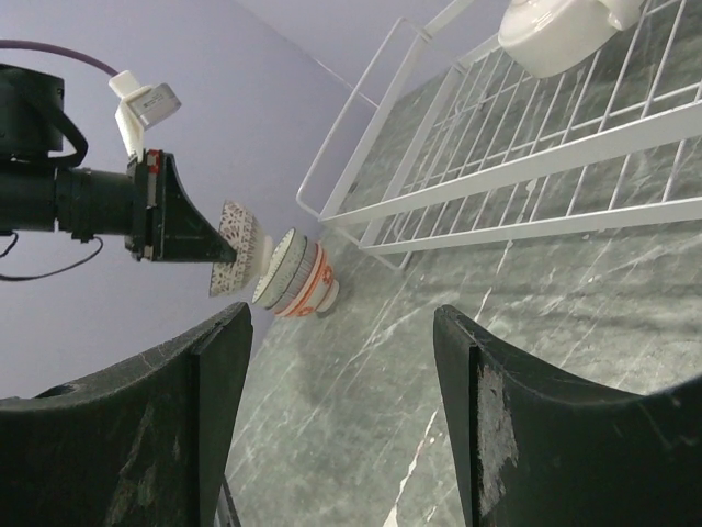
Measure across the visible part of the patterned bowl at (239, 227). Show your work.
Actual size ≈ 8.9 cm
Edge pixels: (236, 291), (250, 212)
Apparent size = √((250 − 236)² + (291 − 212)²) = 80 px
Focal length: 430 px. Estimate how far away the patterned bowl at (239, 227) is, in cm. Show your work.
Distance = focal length × actual size / apparent size = 430 × 8.9 / 80 = 47.8 cm
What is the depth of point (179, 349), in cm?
9.8
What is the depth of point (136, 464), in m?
0.071
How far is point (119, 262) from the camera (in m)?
0.704
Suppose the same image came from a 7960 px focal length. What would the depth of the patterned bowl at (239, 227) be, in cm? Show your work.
Distance = focal length × actual size / apparent size = 7960 × 8.9 / 80 = 885.5 cm
